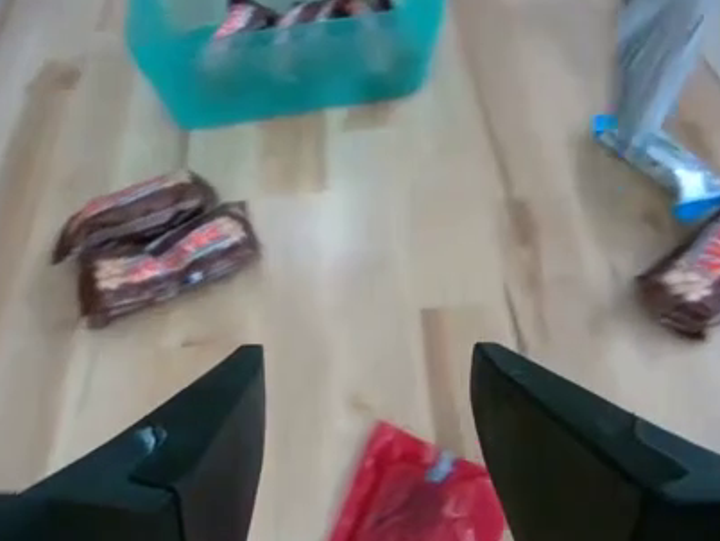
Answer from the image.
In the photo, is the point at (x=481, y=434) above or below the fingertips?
In the photo, the point at (x=481, y=434) is below the fingertips.
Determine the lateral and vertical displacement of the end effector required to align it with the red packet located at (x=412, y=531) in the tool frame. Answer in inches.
In the gripper's own frame, pointing the fingers straight at the red packet located at (x=412, y=531) calls for a shift of 0.9 in right and 4.7 in down.
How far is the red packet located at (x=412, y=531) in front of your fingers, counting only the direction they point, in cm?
In the pointing direction, the distance still to close between the jaws and the red packet located at (x=412, y=531) is 8.5 cm.
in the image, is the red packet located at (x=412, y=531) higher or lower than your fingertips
In the image, the red packet located at (x=412, y=531) appears lower than the fingertips.
